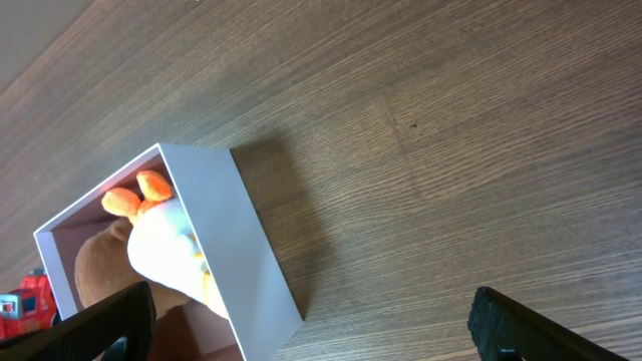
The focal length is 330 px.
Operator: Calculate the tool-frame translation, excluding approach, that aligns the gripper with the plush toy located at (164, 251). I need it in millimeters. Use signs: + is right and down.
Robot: [-136, 104]
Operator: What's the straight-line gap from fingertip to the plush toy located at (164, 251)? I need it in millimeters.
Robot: 234
